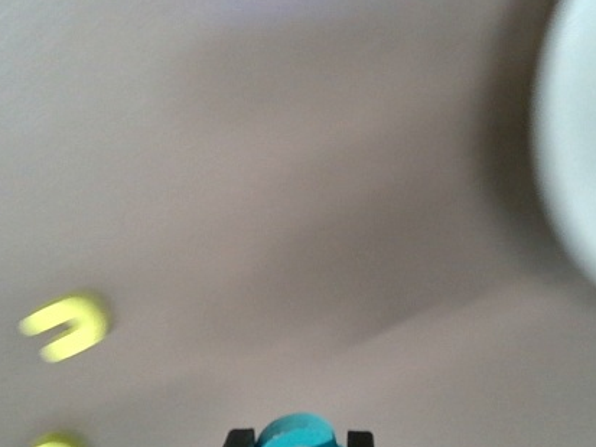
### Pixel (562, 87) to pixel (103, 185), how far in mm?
174 mm.

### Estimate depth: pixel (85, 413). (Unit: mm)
248 mm.

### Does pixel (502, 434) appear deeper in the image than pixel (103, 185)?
Yes.

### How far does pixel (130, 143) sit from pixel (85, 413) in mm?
123 mm.

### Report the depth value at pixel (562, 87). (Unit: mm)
201 mm.

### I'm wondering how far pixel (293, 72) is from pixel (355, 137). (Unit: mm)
34 mm.

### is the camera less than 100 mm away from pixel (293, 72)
No.

